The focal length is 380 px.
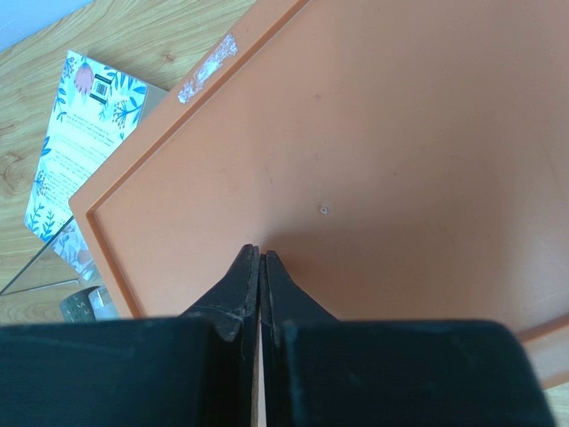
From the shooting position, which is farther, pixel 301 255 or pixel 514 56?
pixel 301 255

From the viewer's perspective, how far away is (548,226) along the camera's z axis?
114mm

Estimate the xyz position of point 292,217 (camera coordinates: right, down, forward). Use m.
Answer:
(0.003, 0.001, 0.148)

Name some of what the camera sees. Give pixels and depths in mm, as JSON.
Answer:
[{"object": "tilted orange lid", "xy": [428, 133], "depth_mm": 127}]

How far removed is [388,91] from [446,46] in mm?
22

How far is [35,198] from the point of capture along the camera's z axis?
40.6 centimetres

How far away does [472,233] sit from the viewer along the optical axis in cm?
12.3

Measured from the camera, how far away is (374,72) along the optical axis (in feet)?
0.436

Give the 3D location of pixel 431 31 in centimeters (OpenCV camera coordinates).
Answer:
(4.8, -5.9, 12.5)

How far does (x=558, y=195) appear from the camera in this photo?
113mm

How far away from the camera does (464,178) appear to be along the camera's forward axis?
12.3 cm

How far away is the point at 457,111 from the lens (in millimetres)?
123

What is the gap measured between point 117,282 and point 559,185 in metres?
0.182

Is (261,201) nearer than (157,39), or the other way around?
(261,201)

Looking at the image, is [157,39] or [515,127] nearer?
[515,127]

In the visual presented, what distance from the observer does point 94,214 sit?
0.632 ft

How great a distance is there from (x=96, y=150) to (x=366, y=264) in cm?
31.8

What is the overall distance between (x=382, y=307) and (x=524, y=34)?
0.096 meters
